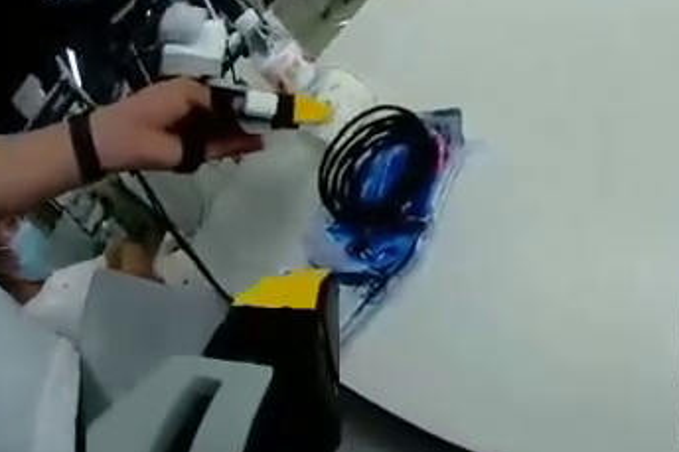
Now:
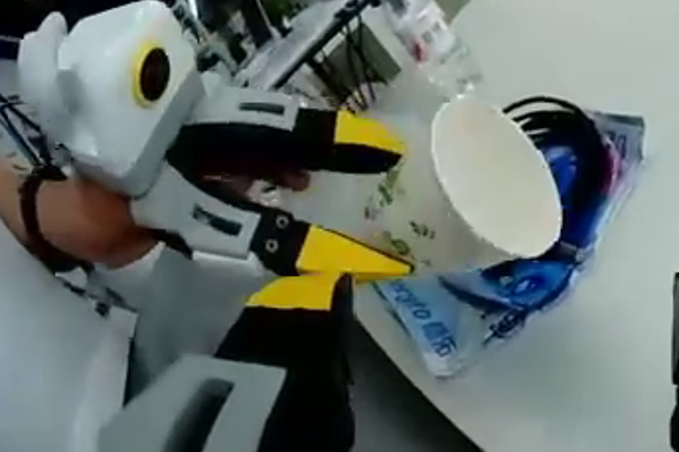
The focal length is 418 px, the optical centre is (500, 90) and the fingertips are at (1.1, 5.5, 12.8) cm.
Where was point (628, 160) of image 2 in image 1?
[452, 146]
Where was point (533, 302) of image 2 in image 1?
[391, 269]
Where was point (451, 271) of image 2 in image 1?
[319, 252]
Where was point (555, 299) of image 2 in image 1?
[407, 263]
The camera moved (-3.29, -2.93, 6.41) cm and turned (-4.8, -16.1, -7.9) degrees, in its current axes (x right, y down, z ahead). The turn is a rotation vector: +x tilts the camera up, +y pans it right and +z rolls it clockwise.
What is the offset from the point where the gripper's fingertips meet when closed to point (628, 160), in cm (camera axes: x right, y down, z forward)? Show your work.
Match in image 1: (452, 146)
Lens distortion: too large to triangulate
Depth ≈ 26.4 cm
Right of the camera ≈ 8.4 cm
Down from the camera ≈ 4.7 cm
Offset = (right, down, depth) - fingertips = (8.4, 4.7, 26.4) - (1.1, 5.5, 12.8) = (7.3, -0.8, 13.6) cm
Is that point where the fingertips would close? no
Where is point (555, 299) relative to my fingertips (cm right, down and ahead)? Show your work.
Match in image 1: (407, 263)
Lens distortion: too large to triangulate
Depth ≈ 22.3 cm
Right of the camera ≈ 3.2 cm
Down from the camera ≈ 12.3 cm
Offset = (right, down, depth) - fingertips = (3.2, 12.3, 22.3) - (1.1, 5.5, 12.8) = (2.1, 6.8, 9.5) cm
Is that point where the fingertips would close? no
